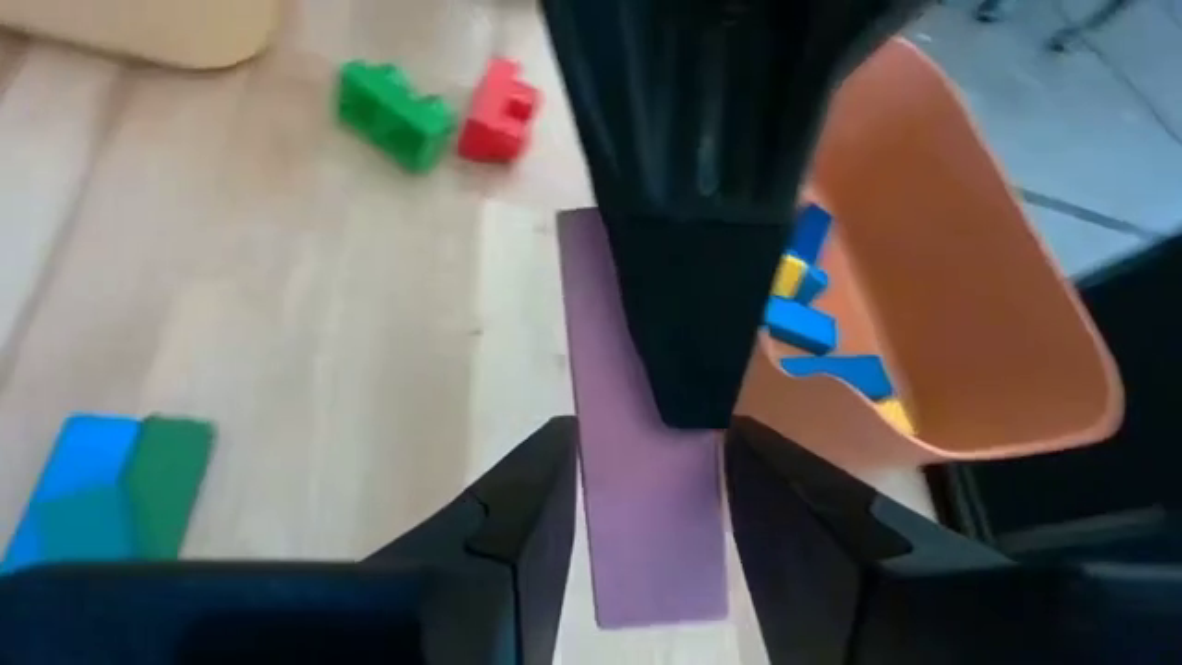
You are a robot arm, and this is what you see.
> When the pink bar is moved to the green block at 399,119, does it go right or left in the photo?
Left
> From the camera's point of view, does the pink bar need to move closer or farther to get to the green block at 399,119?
Farther
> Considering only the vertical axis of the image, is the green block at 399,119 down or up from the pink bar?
Up
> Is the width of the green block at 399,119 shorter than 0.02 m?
No
